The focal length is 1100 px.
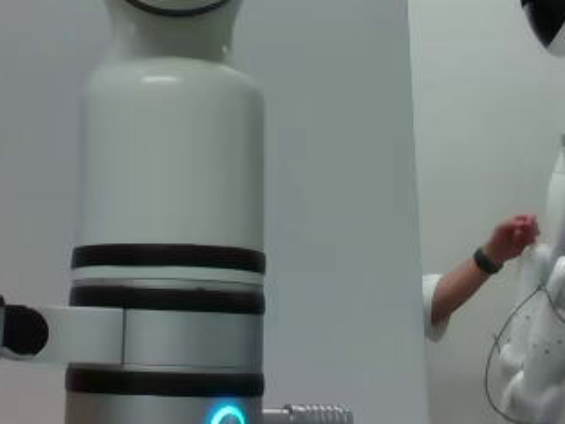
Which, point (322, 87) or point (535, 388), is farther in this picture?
point (535, 388)

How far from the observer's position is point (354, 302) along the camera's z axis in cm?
77.3

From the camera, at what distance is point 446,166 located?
2.577 m

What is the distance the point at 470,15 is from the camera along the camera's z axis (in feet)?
8.361

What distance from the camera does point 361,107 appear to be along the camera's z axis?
30.17 inches

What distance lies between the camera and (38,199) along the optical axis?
2.594ft

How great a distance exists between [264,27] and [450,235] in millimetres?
1864

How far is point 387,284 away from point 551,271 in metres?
1.325

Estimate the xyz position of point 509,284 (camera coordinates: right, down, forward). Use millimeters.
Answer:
(509, 160, 2571)

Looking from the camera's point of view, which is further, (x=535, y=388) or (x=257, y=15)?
(x=535, y=388)

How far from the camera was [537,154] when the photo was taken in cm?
254.8

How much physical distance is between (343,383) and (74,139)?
0.839 feet

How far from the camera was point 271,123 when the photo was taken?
0.772 metres

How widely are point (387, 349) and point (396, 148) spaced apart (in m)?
0.137

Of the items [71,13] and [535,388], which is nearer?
[71,13]

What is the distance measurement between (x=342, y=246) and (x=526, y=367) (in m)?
1.233

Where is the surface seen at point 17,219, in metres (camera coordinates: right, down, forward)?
(-0.193, 0.006, 0.793)

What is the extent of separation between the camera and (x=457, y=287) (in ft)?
8.029

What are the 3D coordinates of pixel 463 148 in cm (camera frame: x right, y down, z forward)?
(41.1, -14.6, 257.1)

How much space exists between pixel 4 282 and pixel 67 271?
0.048 meters

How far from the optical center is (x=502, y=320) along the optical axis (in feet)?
8.451
